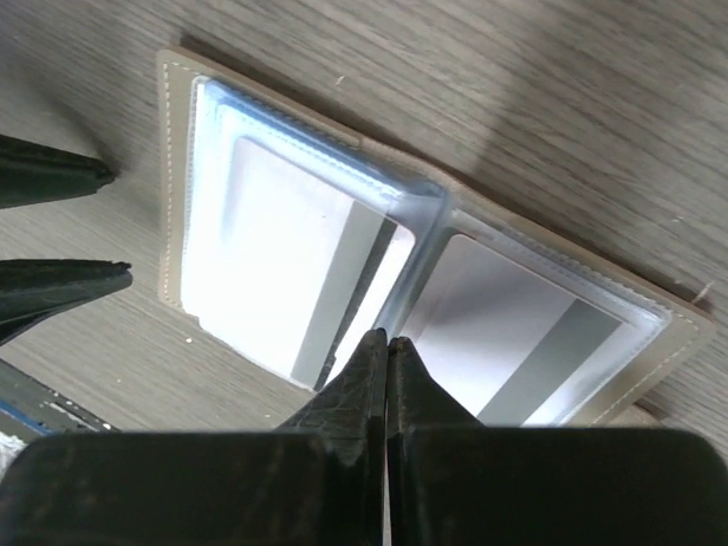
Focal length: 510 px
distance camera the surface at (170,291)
0.197 m

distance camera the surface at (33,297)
0.152 m

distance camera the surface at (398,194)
0.124 m

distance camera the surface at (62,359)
0.287 m

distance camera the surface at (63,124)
0.178 m

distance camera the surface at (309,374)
0.179 m

